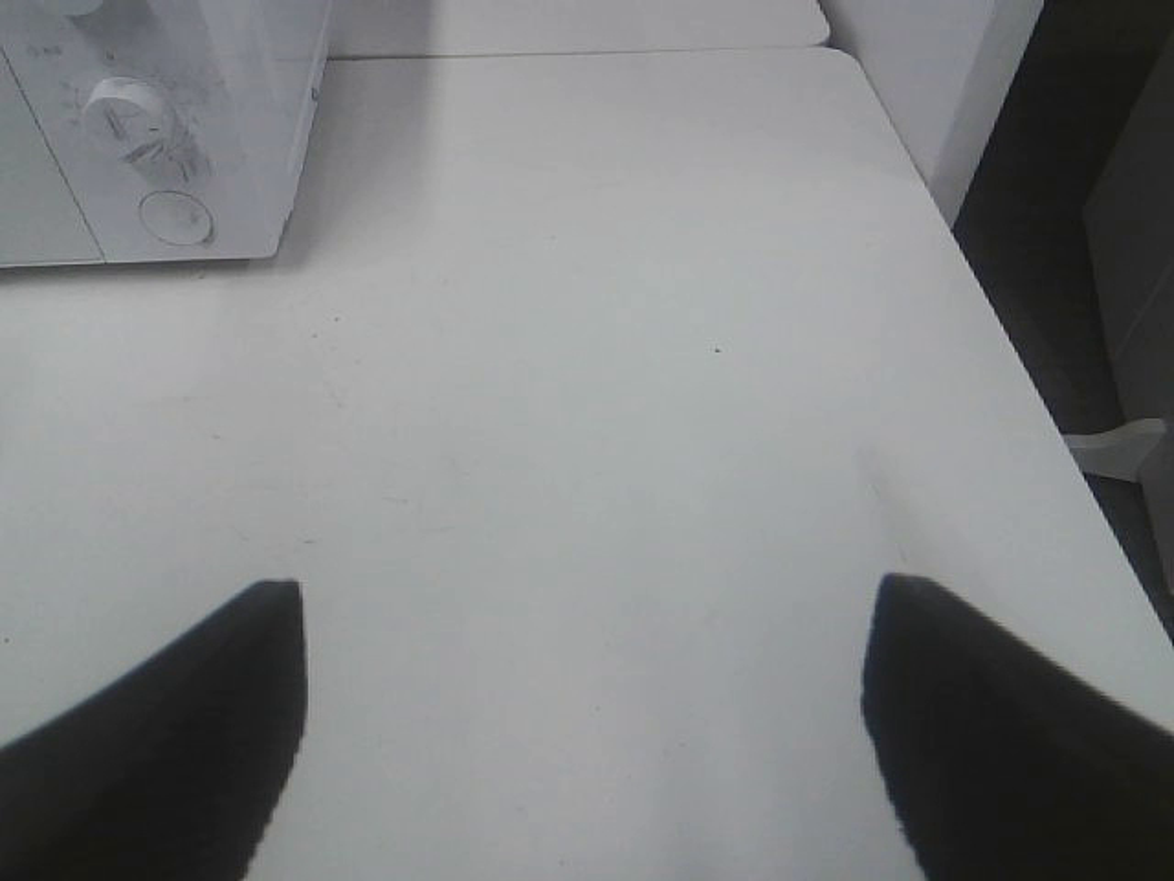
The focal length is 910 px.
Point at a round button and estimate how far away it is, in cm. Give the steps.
Pixel: (177, 219)
Endpoints: (140, 218), (211, 218)
Size in the image = 211 − 140 = 71 px
Physical size ≈ 3.6 cm
Distance = focal length × physical size ÷ size in the image = 910 × 3.6 ÷ 71 = 46.1 cm
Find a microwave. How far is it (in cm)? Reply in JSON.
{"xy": [156, 118], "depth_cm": 43.0}
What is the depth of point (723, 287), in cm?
52.5
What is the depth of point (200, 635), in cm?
9.9
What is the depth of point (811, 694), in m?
0.363
